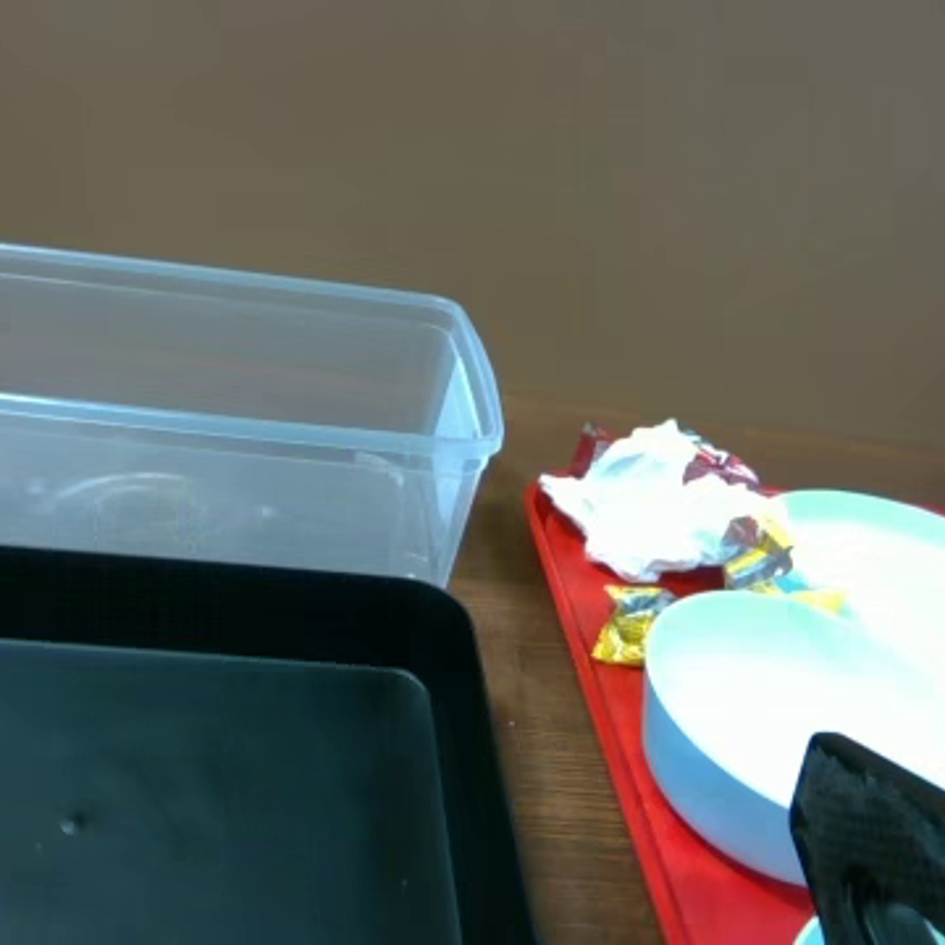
To extend this photo's scene beyond the gripper, continuing away from the white tissue, should I add canvas on the right or left edge? Return JSON. Answer: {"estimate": "left"}
To centre the white tissue in a zoomed-in view, which direction should the view window pan, left or right? Return JSON. Answer: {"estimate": "right"}
